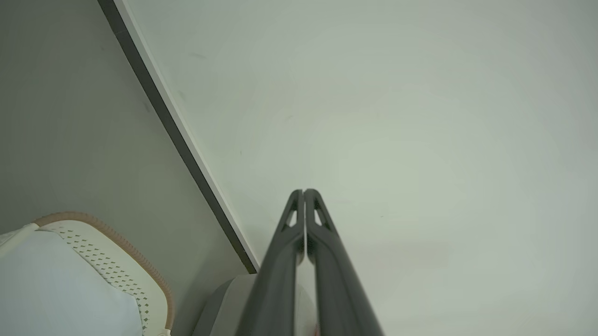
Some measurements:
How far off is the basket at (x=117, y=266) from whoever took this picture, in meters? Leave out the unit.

0.387

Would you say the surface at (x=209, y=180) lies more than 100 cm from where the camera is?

nope

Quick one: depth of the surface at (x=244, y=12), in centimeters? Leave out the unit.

51.4

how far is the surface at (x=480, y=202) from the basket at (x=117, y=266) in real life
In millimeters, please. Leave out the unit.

968

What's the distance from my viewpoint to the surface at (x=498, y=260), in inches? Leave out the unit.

33.6

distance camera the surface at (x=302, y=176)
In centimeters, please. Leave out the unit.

73.4

